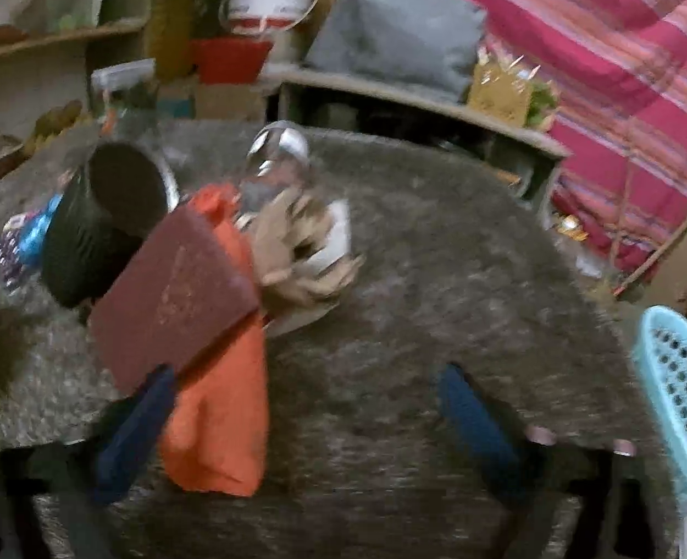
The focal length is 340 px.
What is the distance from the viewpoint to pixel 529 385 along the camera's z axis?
17.4 cm

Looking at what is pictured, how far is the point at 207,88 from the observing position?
0.68 m

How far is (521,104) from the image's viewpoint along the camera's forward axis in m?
0.67

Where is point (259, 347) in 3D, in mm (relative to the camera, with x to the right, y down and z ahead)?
(-29, 24, 114)

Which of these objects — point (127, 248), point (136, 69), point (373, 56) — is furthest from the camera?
point (373, 56)

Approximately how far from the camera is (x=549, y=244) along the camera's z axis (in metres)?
0.32

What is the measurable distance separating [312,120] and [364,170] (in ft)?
2.00

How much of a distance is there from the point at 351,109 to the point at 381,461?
2.960 feet

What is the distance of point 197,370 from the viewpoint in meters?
0.12

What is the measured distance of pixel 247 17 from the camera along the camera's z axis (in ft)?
2.49

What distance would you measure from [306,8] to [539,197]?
87.6cm

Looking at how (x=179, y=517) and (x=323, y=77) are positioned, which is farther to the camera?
(x=323, y=77)

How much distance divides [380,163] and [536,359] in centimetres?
31.0

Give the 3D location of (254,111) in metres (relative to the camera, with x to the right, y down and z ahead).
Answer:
(-0.193, -0.377, 0.678)

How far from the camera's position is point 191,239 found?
0.408 feet

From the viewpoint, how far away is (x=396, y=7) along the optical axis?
2.140ft

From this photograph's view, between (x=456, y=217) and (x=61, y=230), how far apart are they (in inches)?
12.96

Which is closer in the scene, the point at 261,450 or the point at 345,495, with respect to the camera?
the point at 261,450

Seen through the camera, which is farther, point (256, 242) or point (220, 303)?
point (256, 242)

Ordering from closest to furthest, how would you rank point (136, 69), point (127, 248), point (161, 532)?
point (161, 532) → point (127, 248) → point (136, 69)

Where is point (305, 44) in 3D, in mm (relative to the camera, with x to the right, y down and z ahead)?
(-102, -744, 886)

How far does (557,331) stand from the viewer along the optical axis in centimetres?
21.4

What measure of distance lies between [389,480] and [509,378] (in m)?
0.10
